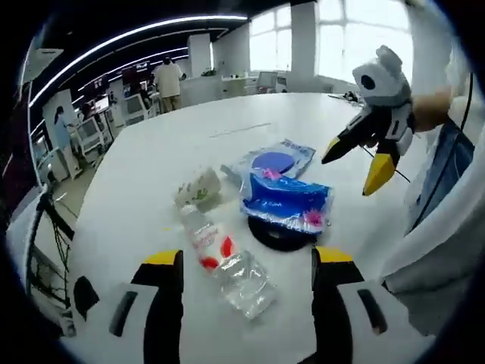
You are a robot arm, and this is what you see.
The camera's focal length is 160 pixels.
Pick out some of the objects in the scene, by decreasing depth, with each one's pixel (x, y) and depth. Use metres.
clear blue plastic package: [289, 158], 0.368 m
white paper cup: [207, 184], 0.255 m
clear blue plastic package: [268, 196], 0.246 m
black round disc: [274, 236], 0.229 m
clear plastic bottle: [242, 280], 0.144 m

